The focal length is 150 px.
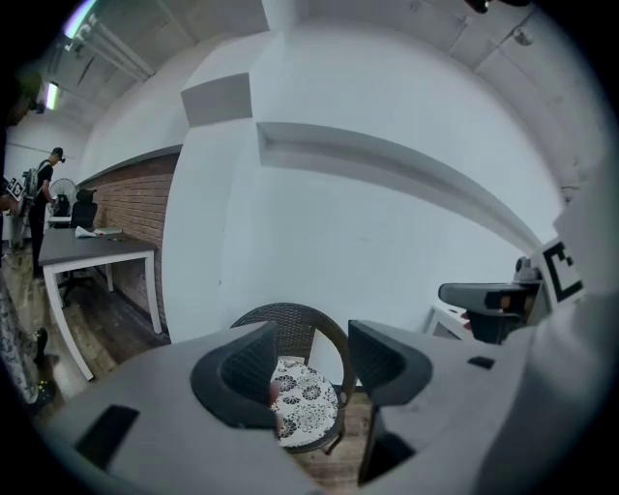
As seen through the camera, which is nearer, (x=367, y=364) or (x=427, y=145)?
(x=367, y=364)

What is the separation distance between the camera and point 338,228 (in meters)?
0.674

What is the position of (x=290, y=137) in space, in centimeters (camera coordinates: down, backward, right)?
(-53.6, -61.1, -10.0)

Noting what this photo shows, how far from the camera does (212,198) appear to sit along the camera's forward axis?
51.4 cm

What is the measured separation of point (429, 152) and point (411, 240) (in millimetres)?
433

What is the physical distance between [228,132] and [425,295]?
128.0 cm

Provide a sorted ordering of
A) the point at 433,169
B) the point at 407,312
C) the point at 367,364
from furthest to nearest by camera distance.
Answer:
the point at 407,312 > the point at 433,169 > the point at 367,364

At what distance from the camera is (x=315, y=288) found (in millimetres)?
699

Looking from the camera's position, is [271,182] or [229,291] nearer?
[229,291]

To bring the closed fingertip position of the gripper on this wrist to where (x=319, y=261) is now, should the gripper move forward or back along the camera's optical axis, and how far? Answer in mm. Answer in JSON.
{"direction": "forward", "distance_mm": 579}

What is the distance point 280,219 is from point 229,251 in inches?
10.88

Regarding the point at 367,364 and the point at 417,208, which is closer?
the point at 367,364

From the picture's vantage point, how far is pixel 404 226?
0.655 m

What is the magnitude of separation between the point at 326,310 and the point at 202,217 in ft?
2.369

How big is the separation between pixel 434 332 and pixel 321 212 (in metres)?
0.943

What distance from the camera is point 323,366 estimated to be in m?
0.676

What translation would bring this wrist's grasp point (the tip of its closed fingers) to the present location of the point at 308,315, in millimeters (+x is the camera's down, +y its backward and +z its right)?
(273, -540, -22)

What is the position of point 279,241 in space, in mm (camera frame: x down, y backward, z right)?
(-28, -693, -155)

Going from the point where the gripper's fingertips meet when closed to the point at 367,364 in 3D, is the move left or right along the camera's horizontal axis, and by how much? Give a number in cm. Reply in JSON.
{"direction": "right", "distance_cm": 3.0}

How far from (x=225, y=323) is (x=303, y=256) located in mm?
501

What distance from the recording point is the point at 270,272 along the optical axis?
2.312 feet

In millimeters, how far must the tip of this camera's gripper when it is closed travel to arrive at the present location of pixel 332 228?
590

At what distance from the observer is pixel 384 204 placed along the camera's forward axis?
2.144 feet

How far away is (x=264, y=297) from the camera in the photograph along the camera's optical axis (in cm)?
71.5

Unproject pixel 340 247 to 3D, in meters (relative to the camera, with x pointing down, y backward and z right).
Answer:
(0.001, -0.679, 0.141)

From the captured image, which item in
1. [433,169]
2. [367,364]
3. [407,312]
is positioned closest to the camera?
[367,364]

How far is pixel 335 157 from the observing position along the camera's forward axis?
64.9 cm
